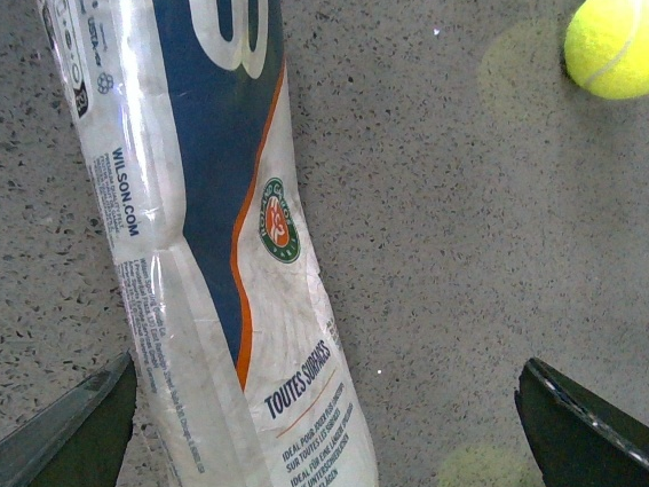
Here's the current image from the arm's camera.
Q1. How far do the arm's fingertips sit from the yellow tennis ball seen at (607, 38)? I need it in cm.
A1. Around 27.4 centimeters.

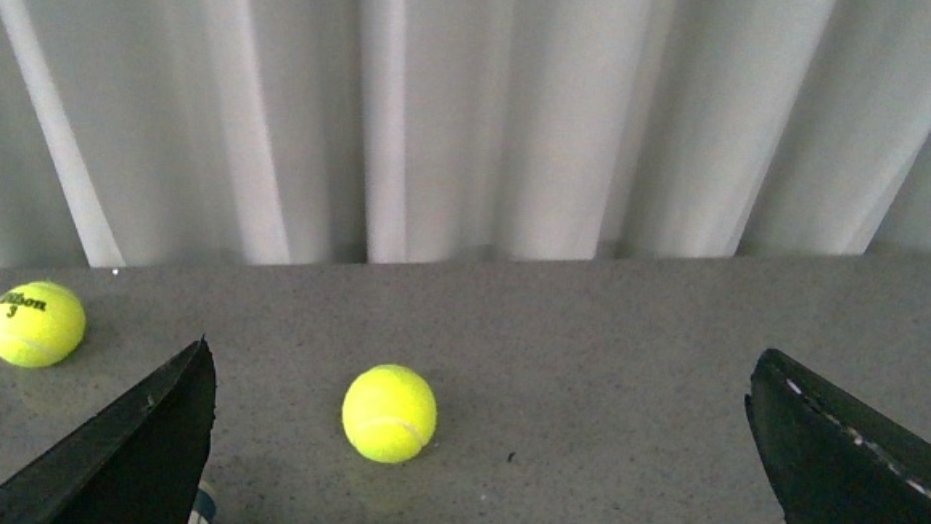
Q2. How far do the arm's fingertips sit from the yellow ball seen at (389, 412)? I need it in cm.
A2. Around 34.1 centimeters.

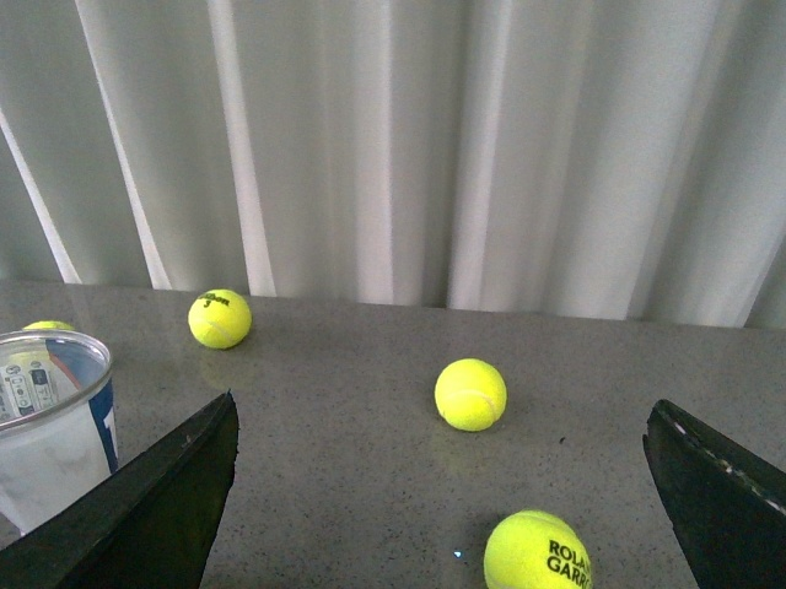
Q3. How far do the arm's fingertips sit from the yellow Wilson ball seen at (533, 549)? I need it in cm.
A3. Around 24.8 centimeters.

